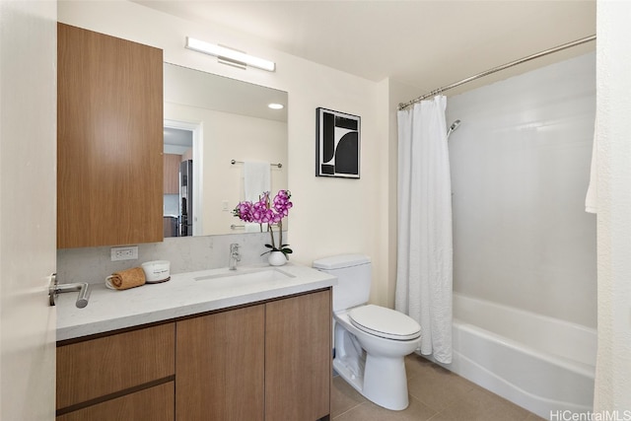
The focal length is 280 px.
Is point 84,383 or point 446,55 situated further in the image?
point 446,55

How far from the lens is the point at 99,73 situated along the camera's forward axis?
133 centimetres

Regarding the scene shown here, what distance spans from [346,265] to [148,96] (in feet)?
5.38

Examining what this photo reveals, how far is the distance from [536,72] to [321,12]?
6.27 ft

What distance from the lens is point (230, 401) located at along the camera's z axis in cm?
127

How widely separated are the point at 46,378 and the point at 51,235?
34 cm

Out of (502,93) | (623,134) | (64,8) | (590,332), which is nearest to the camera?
(623,134)

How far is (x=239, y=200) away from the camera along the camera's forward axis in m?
1.91

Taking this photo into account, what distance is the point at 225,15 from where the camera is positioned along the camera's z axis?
1.70 metres

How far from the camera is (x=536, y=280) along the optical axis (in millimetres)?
2316

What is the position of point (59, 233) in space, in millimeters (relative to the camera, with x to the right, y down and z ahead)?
(-1146, 102, 1247)

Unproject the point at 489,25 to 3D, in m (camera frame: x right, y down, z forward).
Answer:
(1.11, -1.18, 1.77)

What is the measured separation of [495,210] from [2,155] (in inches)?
119

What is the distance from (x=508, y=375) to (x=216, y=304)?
6.36 ft

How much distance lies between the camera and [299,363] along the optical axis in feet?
4.85

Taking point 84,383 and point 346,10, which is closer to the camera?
point 84,383

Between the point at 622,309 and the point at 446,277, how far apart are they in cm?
126

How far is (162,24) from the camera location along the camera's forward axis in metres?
1.66

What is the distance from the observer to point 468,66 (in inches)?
90.9

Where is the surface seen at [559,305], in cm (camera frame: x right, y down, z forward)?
(192, 75, 219)

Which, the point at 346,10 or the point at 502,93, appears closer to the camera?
the point at 346,10

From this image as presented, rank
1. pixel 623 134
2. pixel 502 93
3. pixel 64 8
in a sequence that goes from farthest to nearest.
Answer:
pixel 502 93
pixel 64 8
pixel 623 134

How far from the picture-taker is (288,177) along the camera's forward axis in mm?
2100
